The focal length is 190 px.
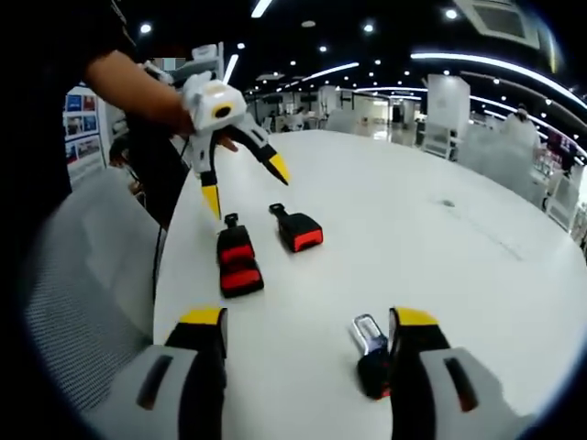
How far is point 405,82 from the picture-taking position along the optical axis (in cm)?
402.0

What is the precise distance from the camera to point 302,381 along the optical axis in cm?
13.0

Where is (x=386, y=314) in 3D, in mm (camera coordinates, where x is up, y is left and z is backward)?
(-98, -95, -180)

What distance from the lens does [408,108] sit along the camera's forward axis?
14.442 ft

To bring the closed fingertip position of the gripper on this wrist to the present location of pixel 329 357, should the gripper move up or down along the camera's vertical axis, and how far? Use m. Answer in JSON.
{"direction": "down", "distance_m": 0.062}

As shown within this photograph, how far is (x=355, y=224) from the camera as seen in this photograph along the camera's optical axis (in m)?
0.33

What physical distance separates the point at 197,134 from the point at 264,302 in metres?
0.24

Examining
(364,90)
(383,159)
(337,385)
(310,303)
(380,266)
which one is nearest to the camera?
(337,385)

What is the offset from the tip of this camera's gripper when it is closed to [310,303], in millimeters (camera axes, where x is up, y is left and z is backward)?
(-27, -8, -79)

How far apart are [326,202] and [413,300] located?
269 mm

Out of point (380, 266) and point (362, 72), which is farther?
point (362, 72)

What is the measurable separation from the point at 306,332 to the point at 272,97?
6.83 metres

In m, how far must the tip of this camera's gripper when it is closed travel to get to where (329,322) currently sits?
0.07

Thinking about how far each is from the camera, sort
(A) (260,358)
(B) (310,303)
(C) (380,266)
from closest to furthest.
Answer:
1. (A) (260,358)
2. (B) (310,303)
3. (C) (380,266)

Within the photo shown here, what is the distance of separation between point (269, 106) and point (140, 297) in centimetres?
668.8

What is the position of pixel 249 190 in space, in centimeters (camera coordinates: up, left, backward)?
(9.2, 13.1, -49.5)

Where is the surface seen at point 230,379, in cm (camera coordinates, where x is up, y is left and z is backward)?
(-14.3, 6.4, -12.9)

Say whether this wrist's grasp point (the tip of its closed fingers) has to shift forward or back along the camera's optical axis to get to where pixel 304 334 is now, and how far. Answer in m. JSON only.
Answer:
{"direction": "forward", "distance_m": 0.047}

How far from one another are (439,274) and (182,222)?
1.609 feet

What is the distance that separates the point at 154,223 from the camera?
1.063 ft

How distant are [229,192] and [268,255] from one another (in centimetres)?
28.6

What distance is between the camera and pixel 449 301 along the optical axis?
175 mm

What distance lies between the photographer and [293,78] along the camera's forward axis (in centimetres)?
505.9

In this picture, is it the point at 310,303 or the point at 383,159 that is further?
the point at 383,159

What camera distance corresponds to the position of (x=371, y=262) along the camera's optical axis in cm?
25.1

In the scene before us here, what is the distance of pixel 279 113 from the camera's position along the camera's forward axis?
5.62 meters
